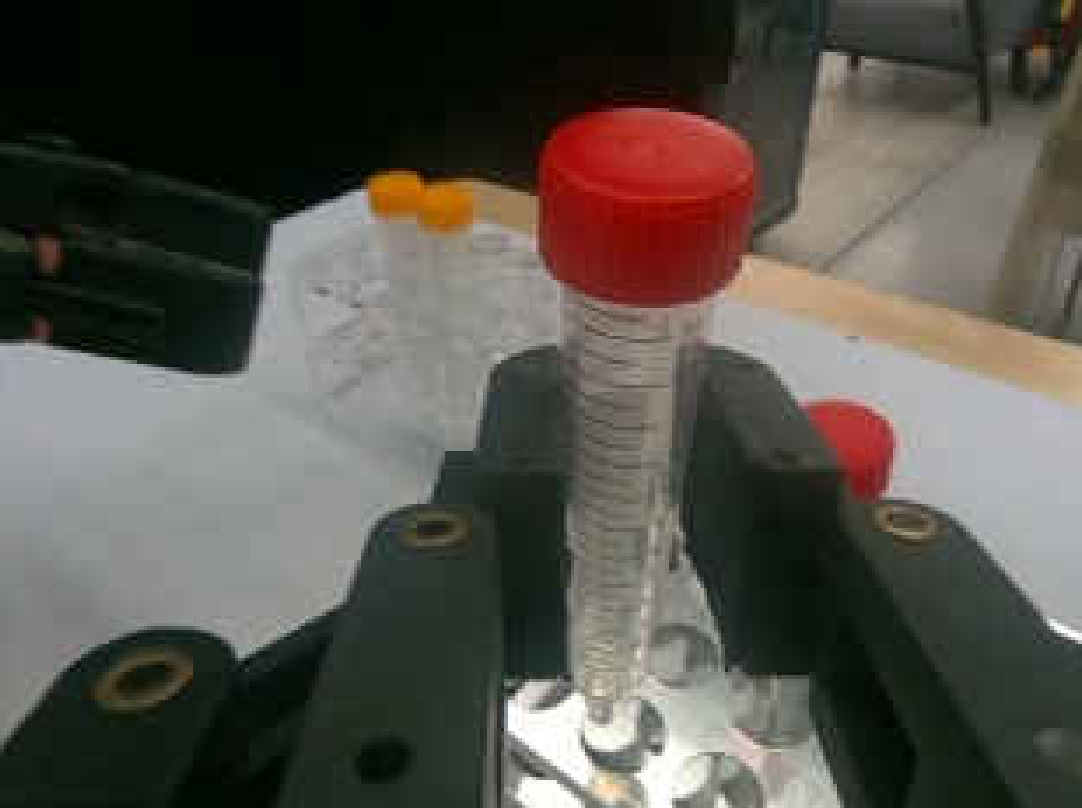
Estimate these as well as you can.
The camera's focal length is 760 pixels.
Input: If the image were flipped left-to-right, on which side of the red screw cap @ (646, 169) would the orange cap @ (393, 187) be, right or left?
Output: Right.
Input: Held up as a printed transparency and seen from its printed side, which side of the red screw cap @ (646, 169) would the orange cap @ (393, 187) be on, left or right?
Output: Left.
